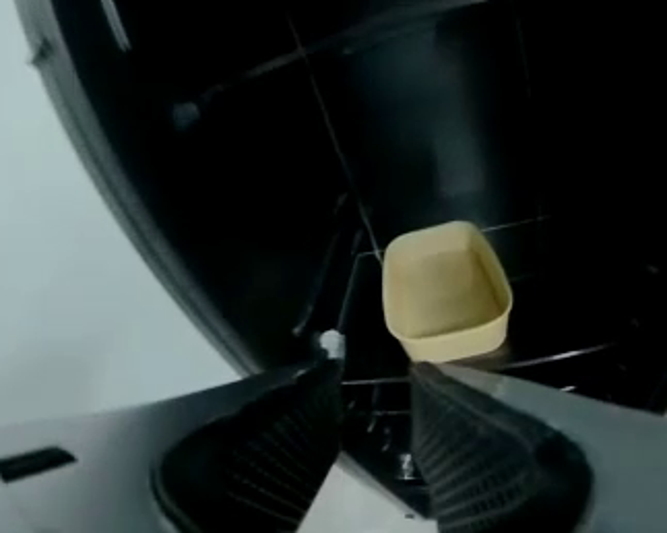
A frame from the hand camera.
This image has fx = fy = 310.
- measured depth of the surface at column 434, row 222: 43 centimetres
- distance from camera to the surface at column 457, row 191: 40 centimetres
- the surface at column 411, row 174 depth: 40 centimetres
- Euclidean distance the surface at column 434, row 222 to the surface at column 411, row 174: 8 centimetres
- distance from camera to the surface at column 403, row 211: 44 centimetres
